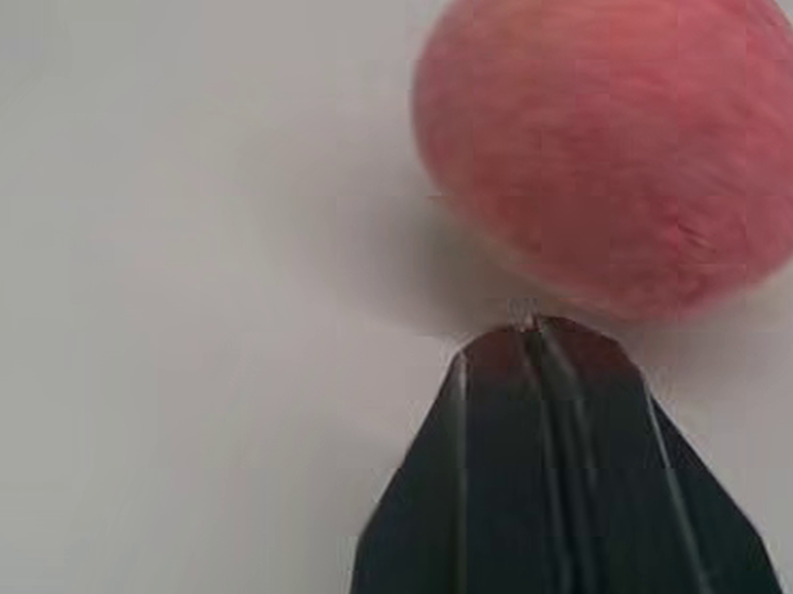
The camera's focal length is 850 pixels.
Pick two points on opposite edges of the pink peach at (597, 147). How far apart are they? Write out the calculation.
Actual size ≈ 5.6 cm
Edges: (492, 235), (775, 0)
Apparent size = sqrt((775 - 492)^2 + (235 - 0)^2) = 368 px
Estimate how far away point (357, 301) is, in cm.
15.6
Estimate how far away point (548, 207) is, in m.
0.12
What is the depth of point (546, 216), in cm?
12.3
